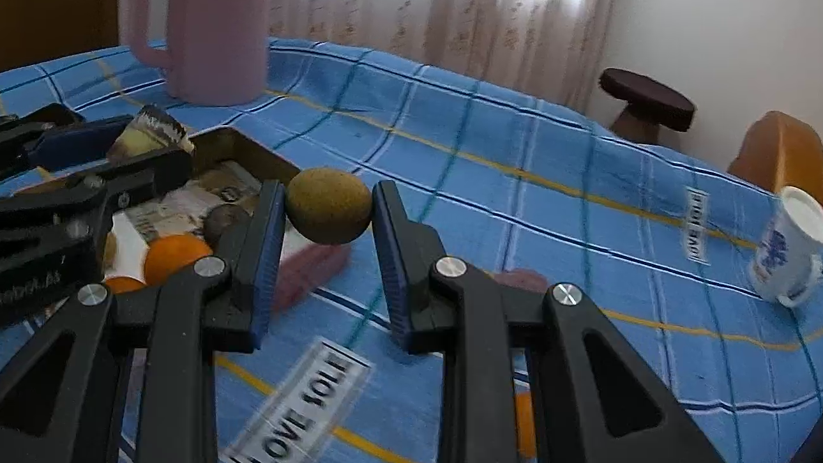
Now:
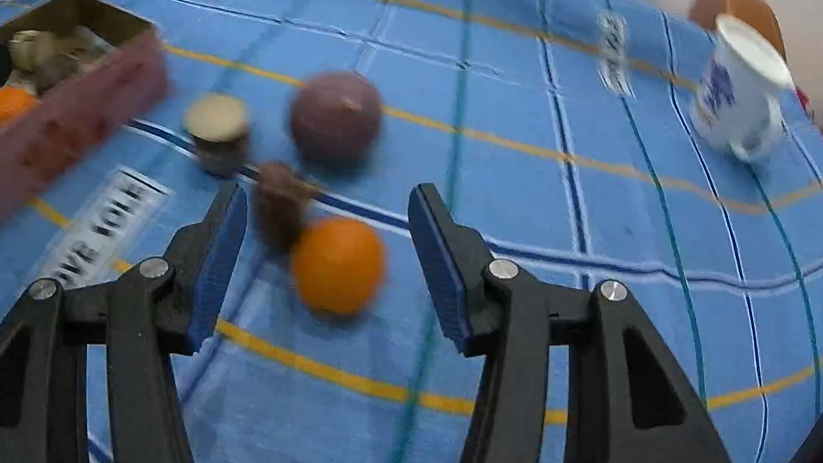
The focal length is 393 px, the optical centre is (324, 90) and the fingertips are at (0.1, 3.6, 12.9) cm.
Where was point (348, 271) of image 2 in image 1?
[526, 428]
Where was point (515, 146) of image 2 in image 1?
[626, 318]
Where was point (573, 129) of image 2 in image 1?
[666, 300]
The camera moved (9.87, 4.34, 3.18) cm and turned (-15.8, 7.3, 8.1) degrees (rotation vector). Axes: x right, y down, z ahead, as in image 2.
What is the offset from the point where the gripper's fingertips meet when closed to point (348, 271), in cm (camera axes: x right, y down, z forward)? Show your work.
Match in image 1: (526, 428)
Lens distortion: too large to triangulate
Depth ≈ 13.2 cm
Right of the camera ≈ 0.9 cm
Down from the camera ≈ 6.6 cm
From the fingertips = (right, down, depth) - fingertips = (0.9, 6.6, 13.2) - (0.1, 3.6, 12.9) = (0.8, 3.0, 0.3) cm
Would the fingertips close on that exact spot? no
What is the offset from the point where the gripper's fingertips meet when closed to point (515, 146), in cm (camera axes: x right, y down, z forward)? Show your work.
Match in image 1: (626, 318)
Lens distortion: too large to triangulate
Depth ≈ 22.1 cm
Right of the camera ≈ 11.8 cm
Down from the camera ≈ 3.5 cm
From the fingertips = (right, down, depth) - fingertips = (11.8, 3.5, 22.1) - (0.1, 3.6, 12.9) = (11.7, -0.1, 9.2) cm
Would the fingertips close on that exact spot? no
